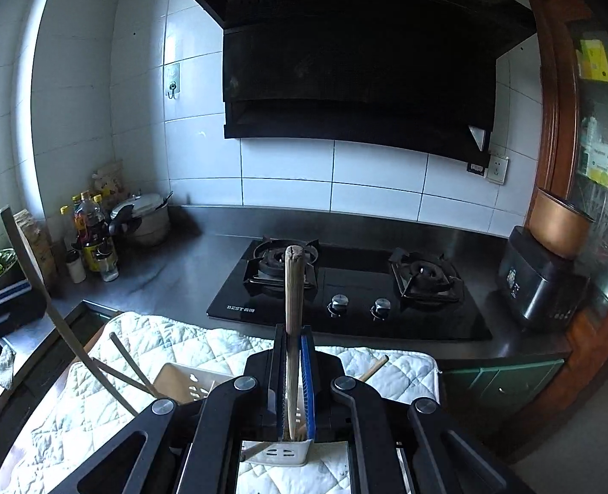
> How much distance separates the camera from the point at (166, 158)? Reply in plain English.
Around 37.0 in.
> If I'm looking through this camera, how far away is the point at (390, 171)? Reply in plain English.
About 34.2 in.
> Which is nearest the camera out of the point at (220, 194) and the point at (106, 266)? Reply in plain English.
The closer one is the point at (106, 266).
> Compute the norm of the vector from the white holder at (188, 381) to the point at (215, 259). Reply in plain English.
approx 23.6 in
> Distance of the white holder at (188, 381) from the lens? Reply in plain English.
Estimated at 11.5 in.
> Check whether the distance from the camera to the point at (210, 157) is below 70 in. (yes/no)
yes
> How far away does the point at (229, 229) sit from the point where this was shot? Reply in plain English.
40.0 in, roughly.
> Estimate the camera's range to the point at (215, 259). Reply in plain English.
Approximately 33.7 in.
